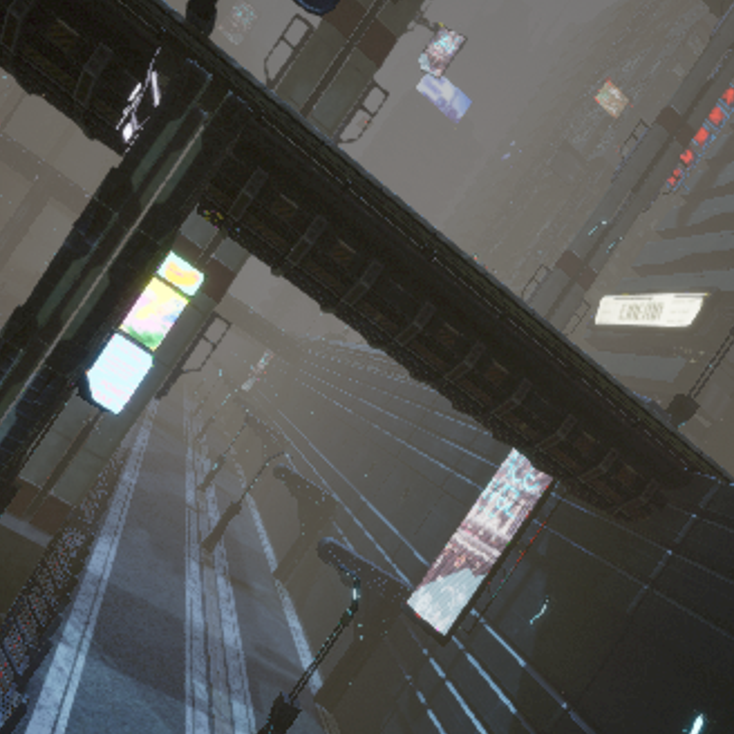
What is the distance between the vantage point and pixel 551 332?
14083 millimetres

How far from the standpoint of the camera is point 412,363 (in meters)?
15.6

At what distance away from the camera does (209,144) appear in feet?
44.9

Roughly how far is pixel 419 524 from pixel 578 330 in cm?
4737

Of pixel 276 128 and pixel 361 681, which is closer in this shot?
pixel 276 128

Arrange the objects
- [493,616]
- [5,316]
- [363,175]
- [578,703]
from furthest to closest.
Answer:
[5,316] > [493,616] > [578,703] > [363,175]

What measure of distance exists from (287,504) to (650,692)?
31.8m

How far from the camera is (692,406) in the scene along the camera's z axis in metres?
22.6

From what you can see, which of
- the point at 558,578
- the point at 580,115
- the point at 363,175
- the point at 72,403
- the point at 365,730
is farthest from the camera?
the point at 580,115

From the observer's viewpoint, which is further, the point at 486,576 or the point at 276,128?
the point at 486,576

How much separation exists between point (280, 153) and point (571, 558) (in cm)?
1185

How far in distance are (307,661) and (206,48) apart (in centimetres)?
2135

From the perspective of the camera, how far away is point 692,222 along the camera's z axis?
157 ft

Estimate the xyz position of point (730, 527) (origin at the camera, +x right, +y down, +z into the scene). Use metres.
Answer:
(7.60, 3.38, 14.57)

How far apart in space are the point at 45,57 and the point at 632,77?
7396 centimetres

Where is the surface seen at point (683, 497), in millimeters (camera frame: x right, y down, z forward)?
(7190, 3020, 15915)

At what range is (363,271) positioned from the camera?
46.3ft

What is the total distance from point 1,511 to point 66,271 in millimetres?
7299

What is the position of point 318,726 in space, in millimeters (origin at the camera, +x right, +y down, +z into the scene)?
(-1496, 11281, 21258)

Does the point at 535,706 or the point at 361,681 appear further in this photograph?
the point at 361,681

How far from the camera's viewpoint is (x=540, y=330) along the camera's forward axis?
14817 millimetres

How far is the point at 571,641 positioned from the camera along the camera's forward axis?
1621 centimetres

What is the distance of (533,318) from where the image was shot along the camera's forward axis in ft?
47.0
